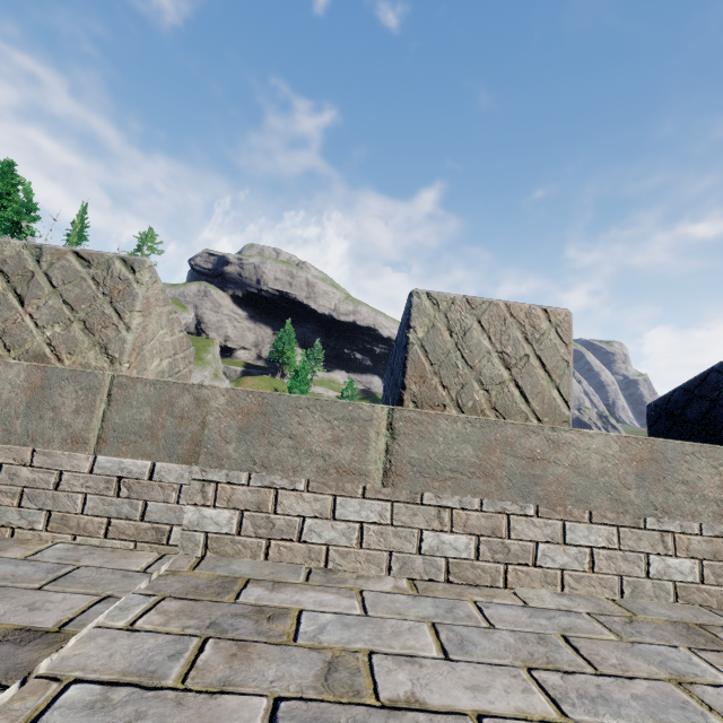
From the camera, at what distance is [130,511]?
2.25 metres

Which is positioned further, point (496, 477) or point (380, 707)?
point (496, 477)

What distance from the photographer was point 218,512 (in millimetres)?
2270

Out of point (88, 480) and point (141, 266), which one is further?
point (141, 266)

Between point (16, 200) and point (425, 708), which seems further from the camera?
point (16, 200)

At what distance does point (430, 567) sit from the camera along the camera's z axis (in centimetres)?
229

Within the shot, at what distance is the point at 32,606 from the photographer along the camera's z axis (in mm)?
1511

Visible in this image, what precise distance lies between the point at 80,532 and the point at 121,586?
2.44 ft

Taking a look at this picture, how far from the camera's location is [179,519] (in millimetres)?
2252

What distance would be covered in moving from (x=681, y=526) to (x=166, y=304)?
170 inches

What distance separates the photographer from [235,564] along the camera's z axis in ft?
7.04

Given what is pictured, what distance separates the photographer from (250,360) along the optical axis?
78.2m

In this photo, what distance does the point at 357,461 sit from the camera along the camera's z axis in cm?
237

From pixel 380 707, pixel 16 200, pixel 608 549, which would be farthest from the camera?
pixel 16 200

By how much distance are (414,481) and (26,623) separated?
1.93m

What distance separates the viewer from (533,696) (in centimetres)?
132

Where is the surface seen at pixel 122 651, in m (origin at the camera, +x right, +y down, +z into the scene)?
(-0.86, 1.04, 1.30)

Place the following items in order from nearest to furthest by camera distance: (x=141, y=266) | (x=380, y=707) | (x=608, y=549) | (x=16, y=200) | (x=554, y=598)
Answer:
(x=380, y=707) → (x=554, y=598) → (x=608, y=549) → (x=141, y=266) → (x=16, y=200)

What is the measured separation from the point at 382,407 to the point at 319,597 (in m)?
1.14

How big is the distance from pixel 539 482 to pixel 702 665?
103 centimetres

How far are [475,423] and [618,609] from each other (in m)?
1.35

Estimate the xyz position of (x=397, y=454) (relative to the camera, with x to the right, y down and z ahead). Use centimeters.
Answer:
(24, 62, 239)

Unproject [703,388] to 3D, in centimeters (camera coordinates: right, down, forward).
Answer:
(329, 26, 348)
